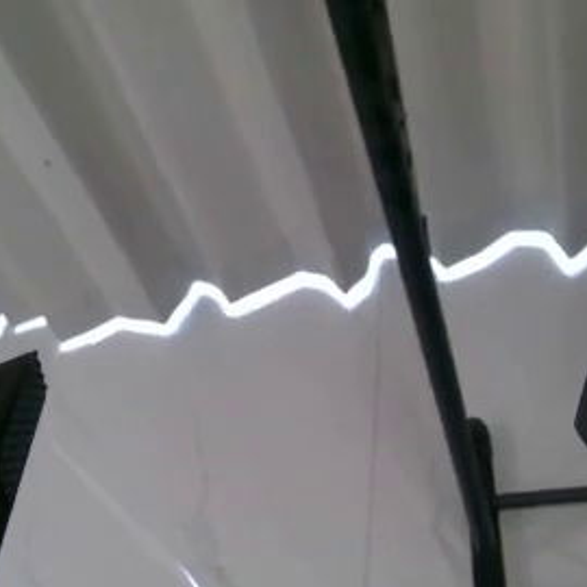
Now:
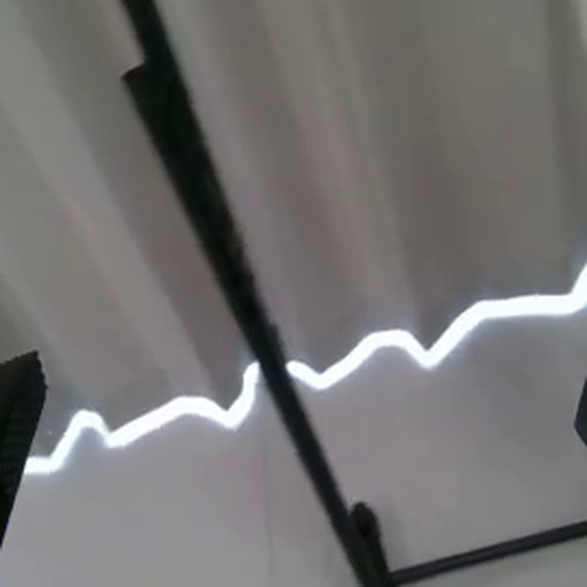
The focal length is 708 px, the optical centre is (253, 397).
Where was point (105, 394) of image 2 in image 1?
[226, 262]
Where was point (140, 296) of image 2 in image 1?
[269, 170]
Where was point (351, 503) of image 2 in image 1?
[468, 415]
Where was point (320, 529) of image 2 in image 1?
[427, 436]
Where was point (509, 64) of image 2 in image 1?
out of view
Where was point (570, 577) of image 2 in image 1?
out of view
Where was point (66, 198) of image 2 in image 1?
[204, 55]
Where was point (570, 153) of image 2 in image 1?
out of view
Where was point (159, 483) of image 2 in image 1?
[267, 367]
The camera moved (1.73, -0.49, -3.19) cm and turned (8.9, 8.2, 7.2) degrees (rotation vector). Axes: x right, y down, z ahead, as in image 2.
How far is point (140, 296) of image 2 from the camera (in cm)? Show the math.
Match in image 1: (269, 170)
Lens distortion: small
With the camera's turn undone = (269, 170) rotated by (-8.9, -8.2, -7.2) degrees = (147, 291)
Disparity in x = 147 - 140 = 7 px, too small to triangulate
Depth by eye: about 113.8 cm
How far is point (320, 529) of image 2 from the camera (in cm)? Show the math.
Match in image 1: (427, 436)
Lens distortion: small
With the camera's turn undone = (427, 436) rotated by (-8.9, -8.2, -7.2) degrees = (335, 530)
Disparity in x = 335 - 320 = 15 px
Pixels from centre = 335 - 253 = 82 px
Depth = (focal length * move right - pixels from centre * move ahead) / disparity = (708 * 1.73 - 82 * (-3.19)) / 15 = (1224.84 - (-261.58)) / 15 = 1486.42 / 15 = 99.1 cm
